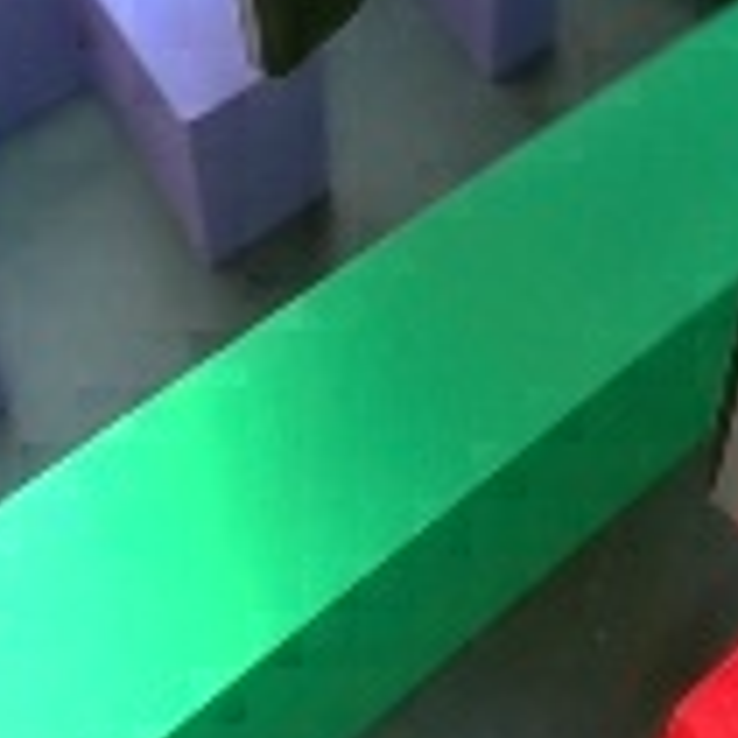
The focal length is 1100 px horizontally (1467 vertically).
Question: I want to know how far the surface at x=242, y=727 is from the camera. Reply in plain English.
Answer: Looks like 15.0 cm.

Question: From where this photo was taken, how far away is the surface at x=530, y=432? Reply in plain English.
Answer: Roughly 16.0 cm from the viewpoint.

Question: Checking: how far is the surface at x=270, y=607 from my camera right now? Reply in plain English.
Answer: Around 14.7 cm.

